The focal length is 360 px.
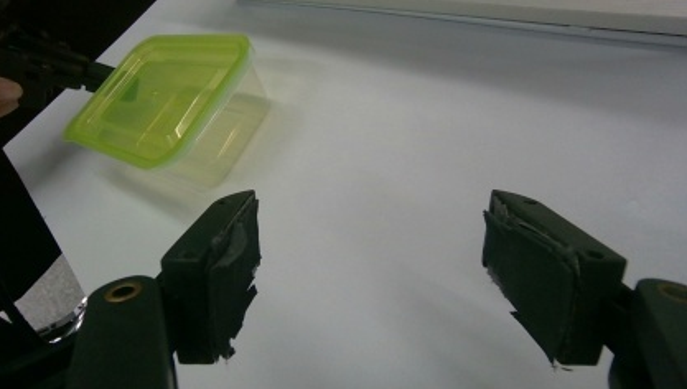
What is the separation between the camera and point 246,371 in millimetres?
175

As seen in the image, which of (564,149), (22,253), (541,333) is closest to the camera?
(541,333)

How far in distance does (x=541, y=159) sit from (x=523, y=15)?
9.3 centimetres

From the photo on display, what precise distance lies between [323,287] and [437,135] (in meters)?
0.103

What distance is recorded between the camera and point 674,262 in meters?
0.131

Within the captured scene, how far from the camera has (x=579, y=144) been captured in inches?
6.57

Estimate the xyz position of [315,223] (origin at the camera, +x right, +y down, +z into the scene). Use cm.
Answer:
(-1.6, 1.6, 20.3)

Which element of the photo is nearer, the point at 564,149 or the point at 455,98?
the point at 564,149

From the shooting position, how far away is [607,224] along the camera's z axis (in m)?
0.146

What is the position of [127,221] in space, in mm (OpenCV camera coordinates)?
(-165, 21, 271)

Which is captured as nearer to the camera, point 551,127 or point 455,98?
point 551,127

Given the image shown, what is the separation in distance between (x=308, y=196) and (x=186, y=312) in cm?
14.7

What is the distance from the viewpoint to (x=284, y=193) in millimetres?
224

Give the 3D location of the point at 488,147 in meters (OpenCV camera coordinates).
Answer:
(0.075, -0.024, 0.185)

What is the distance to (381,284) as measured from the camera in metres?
0.170

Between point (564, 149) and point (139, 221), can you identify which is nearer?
point (564, 149)

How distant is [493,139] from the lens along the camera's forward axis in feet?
0.609

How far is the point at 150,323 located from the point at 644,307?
0.083 m

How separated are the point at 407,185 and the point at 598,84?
0.347ft

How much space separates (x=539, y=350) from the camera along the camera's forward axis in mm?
134

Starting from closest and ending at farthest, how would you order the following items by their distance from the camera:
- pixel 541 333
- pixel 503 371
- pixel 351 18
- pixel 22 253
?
pixel 541 333 → pixel 503 371 → pixel 351 18 → pixel 22 253

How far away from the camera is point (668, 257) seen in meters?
0.132

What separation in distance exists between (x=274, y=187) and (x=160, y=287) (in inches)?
6.42
